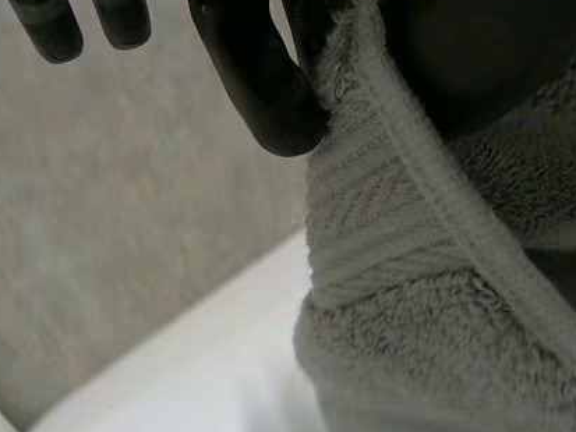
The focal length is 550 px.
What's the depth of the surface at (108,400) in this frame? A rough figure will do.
Close to 52 centimeters.
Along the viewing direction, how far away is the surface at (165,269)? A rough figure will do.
The surface at (165,269) sits about 61 centimeters away.
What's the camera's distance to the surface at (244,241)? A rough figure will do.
62 centimeters from the camera.
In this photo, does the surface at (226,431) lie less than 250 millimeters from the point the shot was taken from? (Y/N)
N.
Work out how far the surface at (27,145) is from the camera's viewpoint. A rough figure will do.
Around 56 centimeters.
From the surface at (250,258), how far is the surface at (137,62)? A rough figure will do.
25 centimeters or so.
